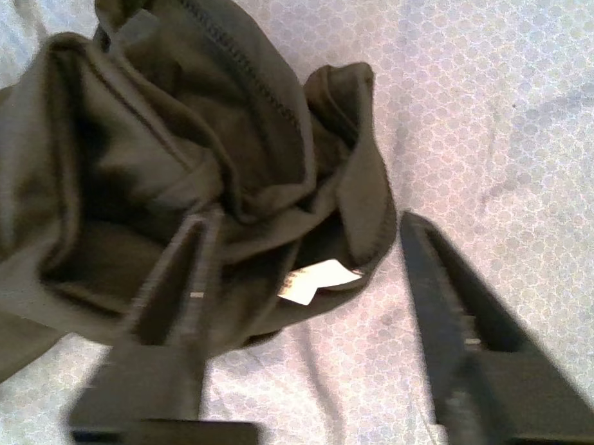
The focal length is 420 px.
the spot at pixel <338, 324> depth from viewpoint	23.2 cm
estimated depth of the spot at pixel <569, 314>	24.4 cm
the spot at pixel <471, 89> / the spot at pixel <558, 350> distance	15.7 cm
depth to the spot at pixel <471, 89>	23.4 cm
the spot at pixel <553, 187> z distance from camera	24.0 cm
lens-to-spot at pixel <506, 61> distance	23.4 cm
